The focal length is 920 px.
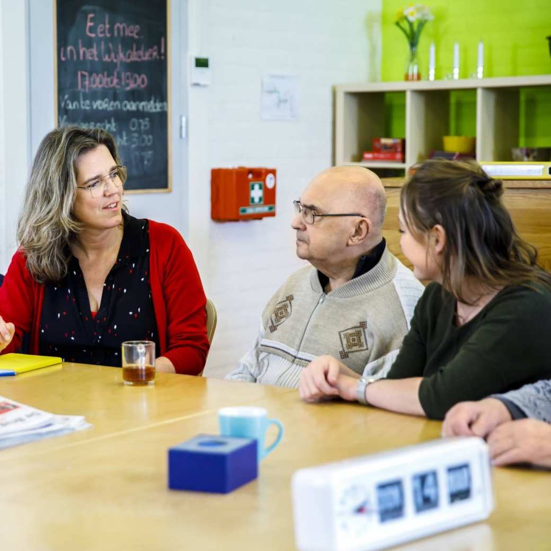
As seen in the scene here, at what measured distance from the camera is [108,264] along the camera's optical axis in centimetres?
289

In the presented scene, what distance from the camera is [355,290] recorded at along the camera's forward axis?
251cm

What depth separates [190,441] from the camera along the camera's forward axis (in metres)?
1.54

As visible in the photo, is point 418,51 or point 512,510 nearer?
point 512,510

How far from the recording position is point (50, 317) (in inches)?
112

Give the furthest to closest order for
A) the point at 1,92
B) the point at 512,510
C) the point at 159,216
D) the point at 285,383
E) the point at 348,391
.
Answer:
the point at 159,216, the point at 1,92, the point at 285,383, the point at 348,391, the point at 512,510

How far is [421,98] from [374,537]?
4526 millimetres

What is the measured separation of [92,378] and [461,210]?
1024 mm

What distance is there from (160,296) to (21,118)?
1.50 meters

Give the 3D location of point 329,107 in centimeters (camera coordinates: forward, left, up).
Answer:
(555, -32, 101)

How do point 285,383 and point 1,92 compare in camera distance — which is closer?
point 285,383

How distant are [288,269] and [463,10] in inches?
73.3

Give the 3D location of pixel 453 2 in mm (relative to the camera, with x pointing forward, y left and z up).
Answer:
(5500, -1065, 1631)

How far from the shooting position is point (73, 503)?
1.45 meters

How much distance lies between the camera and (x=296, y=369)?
255 centimetres

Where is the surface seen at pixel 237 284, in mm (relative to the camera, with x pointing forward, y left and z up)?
(5055, 211, -48)

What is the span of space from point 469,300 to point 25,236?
1537mm

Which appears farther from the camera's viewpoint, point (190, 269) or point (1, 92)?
point (1, 92)

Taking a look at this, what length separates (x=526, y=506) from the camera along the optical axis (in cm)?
141

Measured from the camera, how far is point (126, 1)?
4.38 metres

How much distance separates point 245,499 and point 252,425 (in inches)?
6.0

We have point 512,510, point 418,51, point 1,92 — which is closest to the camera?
point 512,510

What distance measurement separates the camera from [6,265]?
13.0 feet
